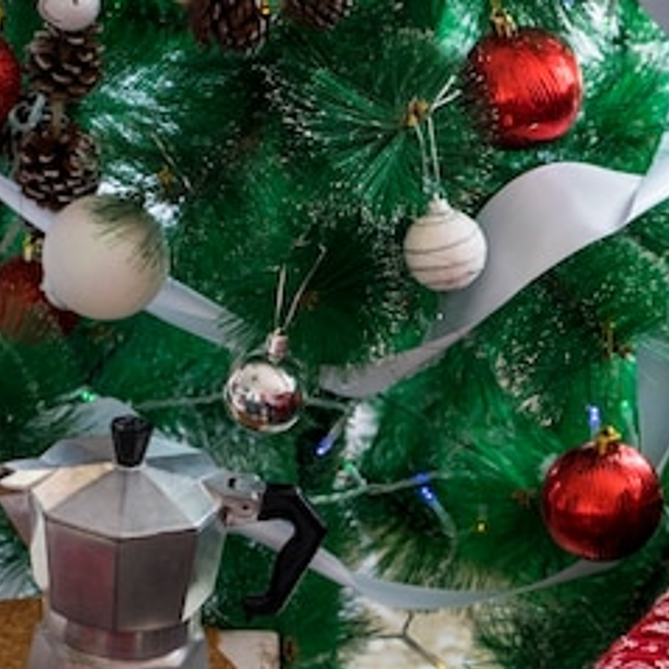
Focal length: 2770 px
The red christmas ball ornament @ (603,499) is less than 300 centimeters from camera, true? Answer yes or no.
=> yes
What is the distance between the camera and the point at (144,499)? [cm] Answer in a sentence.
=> I'd estimate 137 centimeters.
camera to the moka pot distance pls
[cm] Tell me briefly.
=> 138 centimeters.
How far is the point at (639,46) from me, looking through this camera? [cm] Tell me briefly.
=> Roughly 162 centimeters from the viewpoint.
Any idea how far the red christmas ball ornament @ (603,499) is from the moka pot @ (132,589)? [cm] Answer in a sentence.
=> I get 30 centimeters.
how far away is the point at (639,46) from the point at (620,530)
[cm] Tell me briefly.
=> approx 29 centimeters
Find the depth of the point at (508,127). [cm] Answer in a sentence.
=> It's 145 centimeters away.
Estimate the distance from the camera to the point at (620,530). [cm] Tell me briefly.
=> Approximately 158 centimeters.
